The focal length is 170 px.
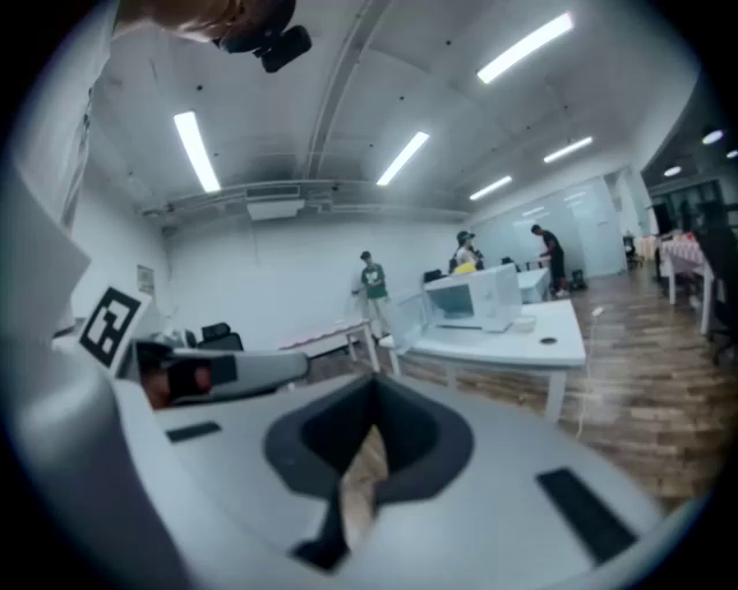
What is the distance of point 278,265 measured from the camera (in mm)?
3112

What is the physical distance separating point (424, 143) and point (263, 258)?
4.013 m

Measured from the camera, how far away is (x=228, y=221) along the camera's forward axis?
274.4 centimetres

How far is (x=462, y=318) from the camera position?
0.818 m

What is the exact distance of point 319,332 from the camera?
178.9 cm

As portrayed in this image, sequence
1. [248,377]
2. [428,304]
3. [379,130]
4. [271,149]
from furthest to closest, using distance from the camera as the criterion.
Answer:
[379,130]
[271,149]
[428,304]
[248,377]

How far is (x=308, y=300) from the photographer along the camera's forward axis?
329.3 centimetres

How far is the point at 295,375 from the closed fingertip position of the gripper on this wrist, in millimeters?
50

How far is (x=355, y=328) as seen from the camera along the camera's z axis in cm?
175.1

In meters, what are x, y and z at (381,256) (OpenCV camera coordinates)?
(0.213, -0.827, 4.126)

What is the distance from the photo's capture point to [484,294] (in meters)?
0.627

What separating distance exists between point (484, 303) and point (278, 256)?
11.376 ft

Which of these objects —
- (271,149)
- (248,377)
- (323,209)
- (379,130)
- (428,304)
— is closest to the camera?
(248,377)

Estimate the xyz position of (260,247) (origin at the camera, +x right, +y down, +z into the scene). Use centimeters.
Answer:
(-218.3, -84.7, 298.8)

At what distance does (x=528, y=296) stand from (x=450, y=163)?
3984mm

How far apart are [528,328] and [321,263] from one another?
11.372ft

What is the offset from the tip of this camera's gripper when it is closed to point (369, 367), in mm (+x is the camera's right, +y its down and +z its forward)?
(-31, 1034, 2242)

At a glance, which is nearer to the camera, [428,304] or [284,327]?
[428,304]

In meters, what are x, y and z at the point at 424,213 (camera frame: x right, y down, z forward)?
(1.615, -2.366, 4.963)

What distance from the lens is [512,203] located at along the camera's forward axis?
158.67 inches

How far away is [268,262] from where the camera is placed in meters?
3.032

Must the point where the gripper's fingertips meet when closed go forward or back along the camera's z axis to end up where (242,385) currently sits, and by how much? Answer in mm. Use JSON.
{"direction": "back", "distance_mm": 21}

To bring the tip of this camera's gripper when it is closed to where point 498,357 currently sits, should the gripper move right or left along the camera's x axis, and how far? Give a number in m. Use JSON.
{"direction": "right", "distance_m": 0.406}

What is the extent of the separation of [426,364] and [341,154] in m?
3.845

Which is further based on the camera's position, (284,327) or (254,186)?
(284,327)

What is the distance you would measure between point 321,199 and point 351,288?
1.899m
